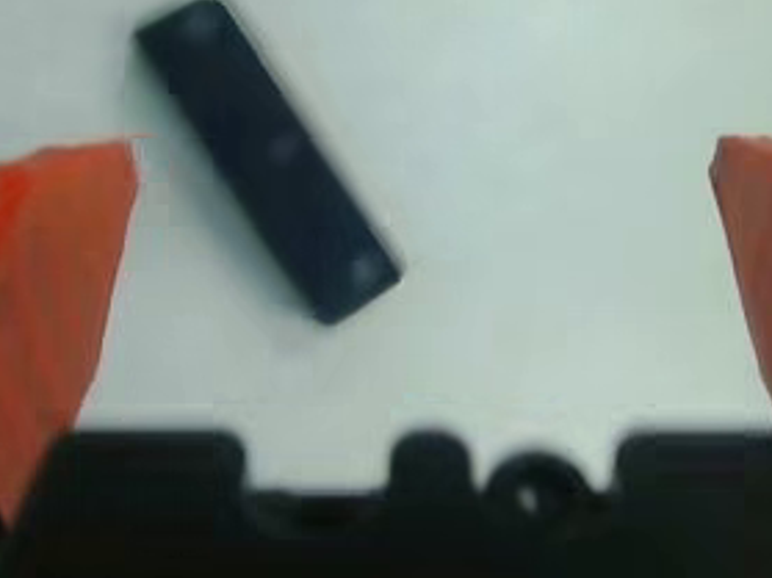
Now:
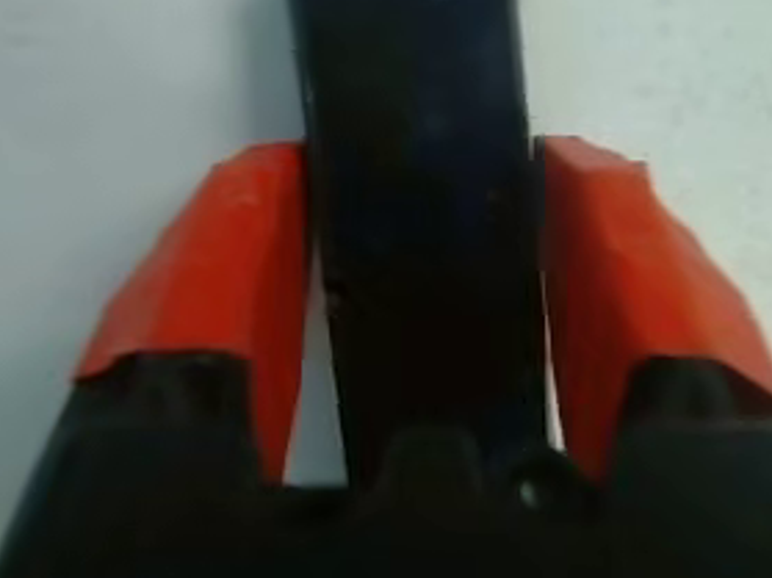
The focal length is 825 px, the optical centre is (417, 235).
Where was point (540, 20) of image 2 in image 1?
[280, 48]
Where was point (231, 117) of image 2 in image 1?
[126, 118]
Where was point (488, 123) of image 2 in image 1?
[258, 92]
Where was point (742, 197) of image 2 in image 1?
[405, 122]
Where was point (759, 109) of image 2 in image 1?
[402, 76]
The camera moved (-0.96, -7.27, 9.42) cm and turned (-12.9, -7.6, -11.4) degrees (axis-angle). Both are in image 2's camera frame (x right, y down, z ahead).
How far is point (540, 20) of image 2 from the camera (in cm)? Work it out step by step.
In image 1: (280, 48)
Lens distortion: small
Corrected for the turn = (280, 48) rotated by (12.9, 7.6, 11.4) degrees = (445, -172)
Parallax in y = -172 − 20 = -192 px
Pixels from centre = -172 − 235 = -407 px
Depth = (focal length × move down − pixels from centre × move ahead) ÷ parallax = (825 × (-7.27) − (-407) × 9.42) ÷ (-192) = (-5997.75 − (-3833.94)) ÷ (-192) = -2163.81 ÷ (-192) = 11.3 cm
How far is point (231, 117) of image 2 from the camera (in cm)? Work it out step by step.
In image 1: (126, 118)
Lens distortion: small
Corrected for the turn = (126, 118) rotated by (12.9, 7.6, 11.4) degrees = (277, -120)
Parallax in y = -120 − 117 = -237 px
Pixels from centre = -120 − 235 = -355 px
Depth = (focal length × move down − pixels from centre × move ahead) ÷ parallax = (825 × (-7.27) − (-355) × 9.42) ÷ (-237) = (-5997.75 − (-3344.1)) ÷ (-237) = -2653.65 ÷ (-237) = 11.2 cm
